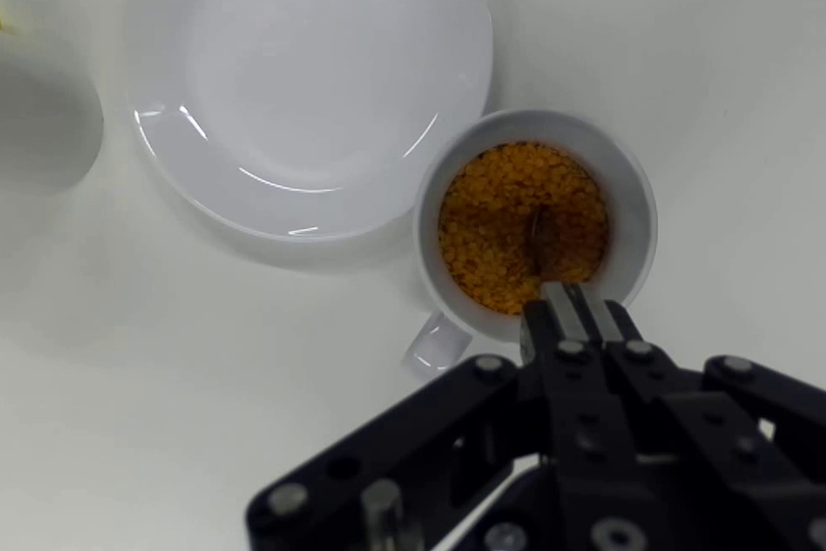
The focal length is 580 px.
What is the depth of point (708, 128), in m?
0.30
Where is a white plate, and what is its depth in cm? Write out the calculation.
Location: (309, 50)
Endpoints: (128, 94), (486, 94)
Size in the image = 486 − 128 = 358 px
Real size ≈ 18.5 cm
Distance from the camera = focal length × real size ÷ size in the image = 580 × 18.5 ÷ 358 = 30.0 cm
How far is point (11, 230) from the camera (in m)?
0.32
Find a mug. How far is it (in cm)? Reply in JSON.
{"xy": [13, 109], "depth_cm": 25.2}
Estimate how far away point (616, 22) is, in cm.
30.0
